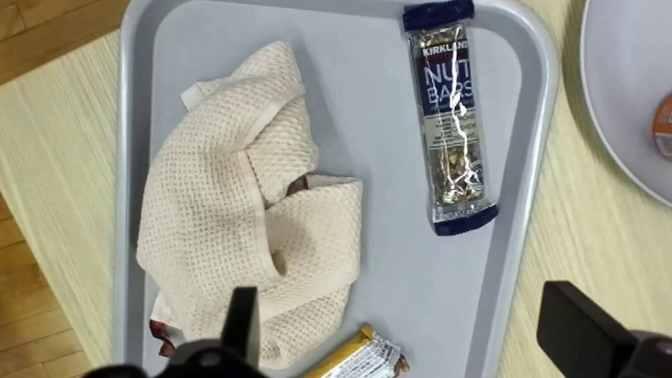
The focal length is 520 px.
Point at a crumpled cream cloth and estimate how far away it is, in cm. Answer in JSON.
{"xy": [210, 216], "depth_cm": 35.6}
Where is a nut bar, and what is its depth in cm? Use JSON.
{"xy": [449, 115], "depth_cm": 35.8}
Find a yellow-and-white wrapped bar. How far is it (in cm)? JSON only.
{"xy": [354, 370], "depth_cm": 40.3}
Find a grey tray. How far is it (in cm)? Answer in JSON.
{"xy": [390, 266], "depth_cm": 40.6}
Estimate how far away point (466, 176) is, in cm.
36.7
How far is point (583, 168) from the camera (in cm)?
37.8
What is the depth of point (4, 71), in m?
1.147
